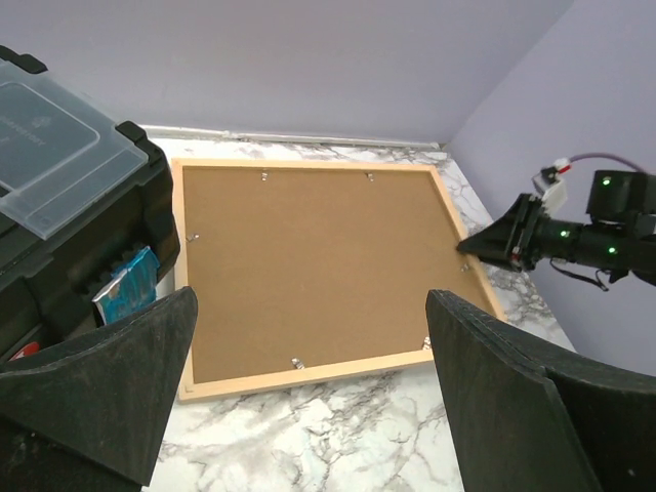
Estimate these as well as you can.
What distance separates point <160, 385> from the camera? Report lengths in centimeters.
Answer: 11.7 centimeters
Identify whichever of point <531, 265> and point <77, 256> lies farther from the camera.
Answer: Point <531, 265>
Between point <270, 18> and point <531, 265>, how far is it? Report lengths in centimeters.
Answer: 50.6 centimeters
